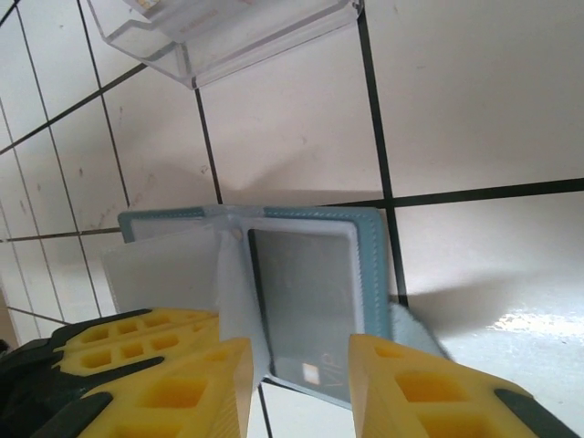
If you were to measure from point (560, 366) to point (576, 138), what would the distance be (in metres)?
0.08

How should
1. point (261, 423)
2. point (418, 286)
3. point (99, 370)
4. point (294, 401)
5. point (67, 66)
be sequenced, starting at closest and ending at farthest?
point (99, 370) → point (418, 286) → point (294, 401) → point (261, 423) → point (67, 66)

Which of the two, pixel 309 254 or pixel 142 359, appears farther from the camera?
pixel 309 254

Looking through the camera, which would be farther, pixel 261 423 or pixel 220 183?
pixel 261 423

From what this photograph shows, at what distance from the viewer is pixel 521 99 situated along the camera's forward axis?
112 mm

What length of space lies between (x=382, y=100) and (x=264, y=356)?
0.451 feet

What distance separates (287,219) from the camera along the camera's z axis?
0.17m

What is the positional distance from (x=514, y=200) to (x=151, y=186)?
21.0cm

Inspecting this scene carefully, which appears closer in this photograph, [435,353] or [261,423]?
[435,353]

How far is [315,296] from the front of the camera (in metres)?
0.17

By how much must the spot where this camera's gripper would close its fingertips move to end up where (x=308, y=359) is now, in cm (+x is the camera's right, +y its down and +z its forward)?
(0.7, 3.4, 8.7)

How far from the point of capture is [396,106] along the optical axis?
0.14 m

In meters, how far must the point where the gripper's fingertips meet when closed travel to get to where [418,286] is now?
0.07

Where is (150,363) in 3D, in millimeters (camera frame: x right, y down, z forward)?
(-51, 50, 128)

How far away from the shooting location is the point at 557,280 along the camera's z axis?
0.385 feet

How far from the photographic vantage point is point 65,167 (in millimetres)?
315

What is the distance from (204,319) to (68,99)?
0.23 meters

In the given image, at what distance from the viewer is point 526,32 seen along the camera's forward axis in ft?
0.35

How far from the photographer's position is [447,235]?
0.443 feet

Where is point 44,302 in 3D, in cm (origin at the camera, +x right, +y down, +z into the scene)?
(-30.0, 9.6, 43.3)

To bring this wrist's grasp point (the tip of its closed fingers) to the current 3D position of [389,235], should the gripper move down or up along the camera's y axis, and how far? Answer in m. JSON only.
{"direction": "up", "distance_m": 0.029}

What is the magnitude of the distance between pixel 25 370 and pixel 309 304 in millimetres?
115

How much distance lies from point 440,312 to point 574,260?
4.9 centimetres

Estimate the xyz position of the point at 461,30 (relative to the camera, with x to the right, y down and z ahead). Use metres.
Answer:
(0.056, -0.064, 0.118)

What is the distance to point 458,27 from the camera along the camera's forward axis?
0.12 m

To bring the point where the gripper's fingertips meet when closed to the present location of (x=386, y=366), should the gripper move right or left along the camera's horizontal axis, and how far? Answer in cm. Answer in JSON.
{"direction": "right", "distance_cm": 1.7}

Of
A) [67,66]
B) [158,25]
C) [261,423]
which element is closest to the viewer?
[158,25]
